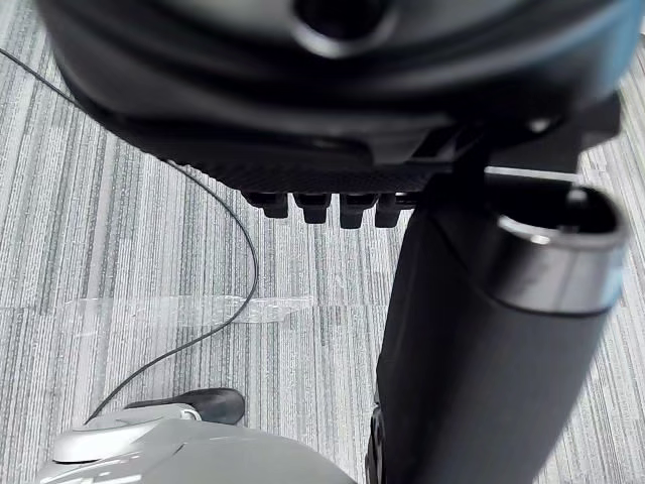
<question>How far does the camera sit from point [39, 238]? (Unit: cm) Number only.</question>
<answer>52.7</answer>
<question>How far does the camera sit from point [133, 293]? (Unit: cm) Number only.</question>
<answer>54.7</answer>
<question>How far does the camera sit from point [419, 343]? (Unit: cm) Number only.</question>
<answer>4.9</answer>
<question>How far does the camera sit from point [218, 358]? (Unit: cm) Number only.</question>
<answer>55.9</answer>
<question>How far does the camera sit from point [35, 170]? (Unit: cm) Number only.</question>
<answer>55.3</answer>
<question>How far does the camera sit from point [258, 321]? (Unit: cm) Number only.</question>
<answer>59.8</answer>
